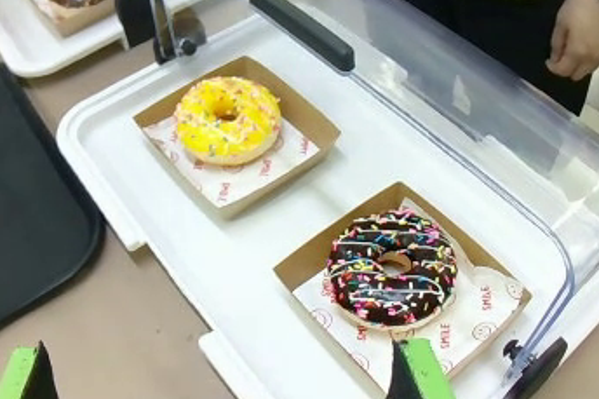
Hey, how wide's the yellow donut? Answer: roughly 9.2cm
What distance separates the yellow donut from the camera? Answer: I'd say 58.5cm.
